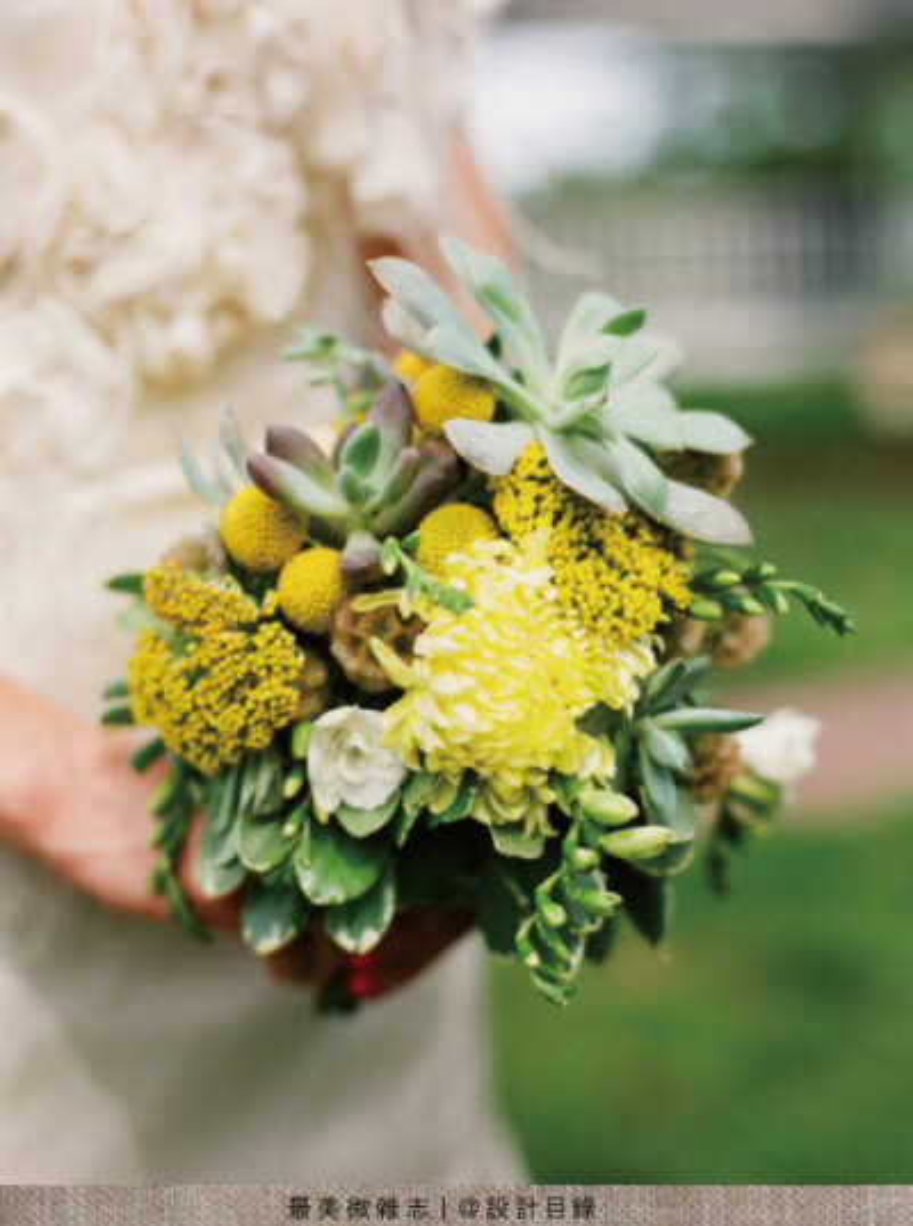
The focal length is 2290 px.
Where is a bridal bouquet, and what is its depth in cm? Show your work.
Position in the image: (462, 638)
Edges: (263, 953), (640, 316)
Size in the image = √((640 - 263)² + (953 - 316)²) = 740 px
True size ≈ 23.2 cm
Depth = focal length · true size / size in the image = 2290 · 23.2 / 740 = 71.8 cm
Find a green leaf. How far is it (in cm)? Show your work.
Position in the image: (503, 307)
Edges: (450, 236), (546, 382)
Size in the image = √((546 - 450)² + (382 - 236)²) = 175 px
True size ≈ 5.7 cm
Depth = focal length · true size / size in the image = 2290 · 5.7 / 175 = 74.6 cm
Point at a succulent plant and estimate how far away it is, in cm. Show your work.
Position in the image: (564, 393)
Edges: (377, 261), (747, 526)
Size in the image = √((747 - 377)² + (526 - 261)²) = 455 px
True size ≈ 14.3 cm
Depth = focal length · true size / size in the image = 2290 · 14.3 / 455 = 72.0 cm
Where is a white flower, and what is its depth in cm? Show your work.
Position in the image: (352, 761)
Edges: (341, 708), (361, 807)
Size in the image = √((361 - 341)² + (807 - 708)²) = 101 px
True size ≈ 3.1 cm
Depth = focal length · true size / size in the image = 2290 · 3.1 / 101 = 70.3 cm
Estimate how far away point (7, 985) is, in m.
0.840
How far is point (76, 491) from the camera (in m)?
0.873
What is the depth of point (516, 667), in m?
0.684
